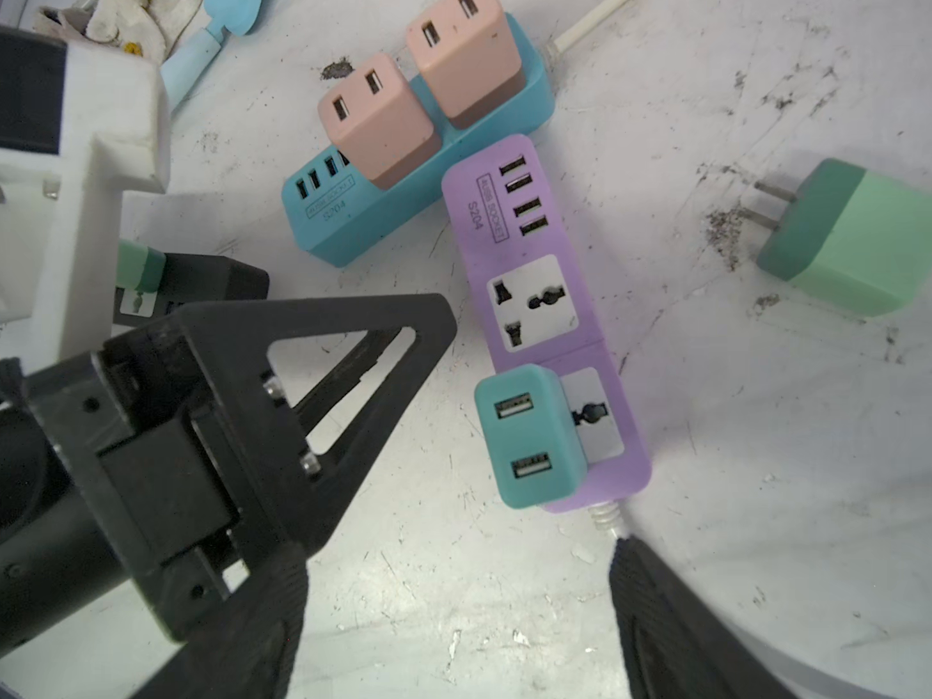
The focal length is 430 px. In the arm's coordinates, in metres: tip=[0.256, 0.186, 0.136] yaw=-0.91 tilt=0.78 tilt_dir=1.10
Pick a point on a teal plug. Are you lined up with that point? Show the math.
Teal plug: pixel (540, 466)
Going straight down, the gripper lands at: (507, 518)
Error right in the image ≈ 0.011 m
Error up in the image ≈ 0.016 m
Image right, in the arm's axes = (cos(yaw), sin(yaw)) = (cos(-0.91), sin(-0.91)) = (0.614, -0.790)
Image up, in the arm's axes = (-sin(yaw), cos(yaw)) = (0.790, 0.614)
Move = error right * image right + error up * image up = 0.011 * (0.614, -0.790) + 0.016 * (0.790, 0.614) = (0.019, 0.001) m
Target = tip + move = (0.256, 0.186) + (0.019, 0.001) = (0.275, 0.187) m
Length of the move = sqrt(0.019^2 + 0.001^2) = 0.019 m
Lined up (within 0.02 m)? 0.019 < 0.02, so yes
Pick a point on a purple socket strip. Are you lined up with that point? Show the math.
Purple socket strip: pixel (519, 256)
Going straight down, the gripper lands at: (507, 518)
Error right in the image ≈ -0.003 m
Error up in the image ≈ 0.097 m
Image right, in the arm's axes = (cos(yaw), sin(yaw)) = (cos(-0.91), sin(-0.91)) = (0.614, -0.790)
Image up, in the arm's axes = (-sin(yaw), cos(yaw)) = (0.790, 0.614)
Move = error right * image right + error up * image up = -0.003 * (0.614, -0.790) + 0.097 * (0.790, 0.614) = (0.075, 0.062) m
Target = tip + move = (0.256, 0.186) + (0.075, 0.062) = (0.331, 0.248) m
Length of the move = sqrt(0.075^2 + 0.062^2) = 0.097 m
Lined up (within 0.02 m)? 0.097 >= 0.02, so no
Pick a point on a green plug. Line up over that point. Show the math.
Green plug: pixel (860, 240)
Going straight down, the gripper lands at: (507, 518)
Error right in the image ≈ 0.121 m
Error up in the image ≈ 0.087 m
Image right, in the arm's axes = (cos(yaw), sin(yaw)) = (cos(-0.91), sin(-0.91)) = (0.614, -0.790)
Image up, in the arm's axes = (-sin(yaw), cos(yaw)) = (0.790, 0.614)
Move = error right * image right + error up * image up = 0.121 * (0.614, -0.790) + 0.087 * (0.790, 0.614) = (0.143, -0.042) m
Target = tip + move = (0.256, 0.186) + (0.143, -0.042) = (0.399, 0.144) m
Length of the move = sqrt(0.143^2 + (-0.042)^2) = 0.149 m
Lined up before the move (within 0.02 m)? 0.149 >= 0.02, so no
